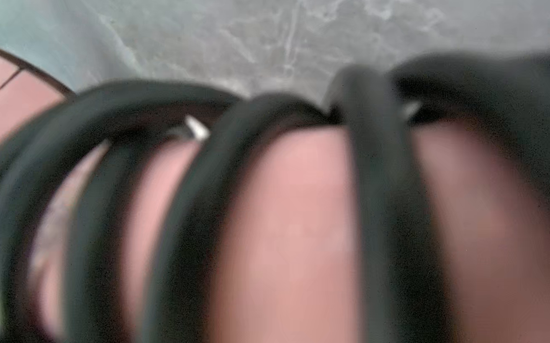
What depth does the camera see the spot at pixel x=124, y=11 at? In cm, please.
10.8
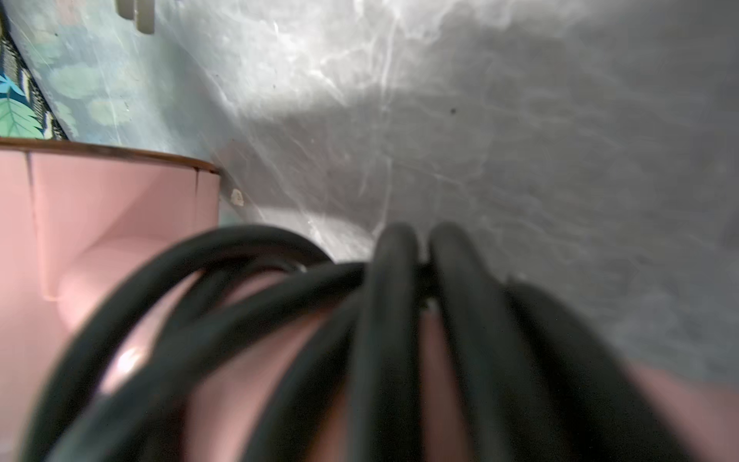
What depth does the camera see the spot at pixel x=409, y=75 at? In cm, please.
7.0
